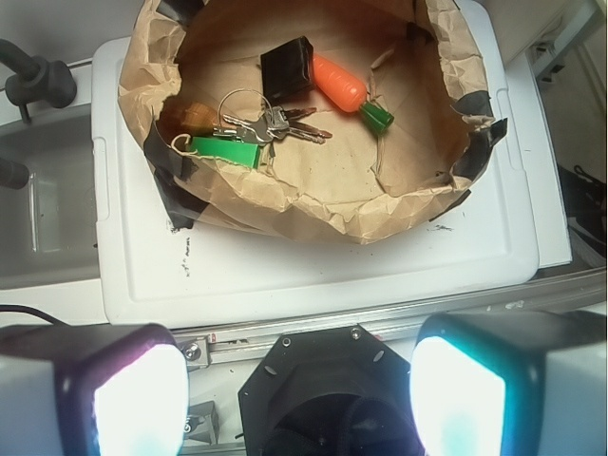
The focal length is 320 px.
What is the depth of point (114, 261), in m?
0.293
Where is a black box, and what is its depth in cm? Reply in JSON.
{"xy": [288, 66], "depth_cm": 27.5}
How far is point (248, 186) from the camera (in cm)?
17.6
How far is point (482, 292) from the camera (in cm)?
28.1
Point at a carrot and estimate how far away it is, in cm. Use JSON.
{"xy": [339, 82], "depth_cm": 27.9}
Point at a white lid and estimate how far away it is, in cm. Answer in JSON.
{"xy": [313, 266], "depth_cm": 28.7}
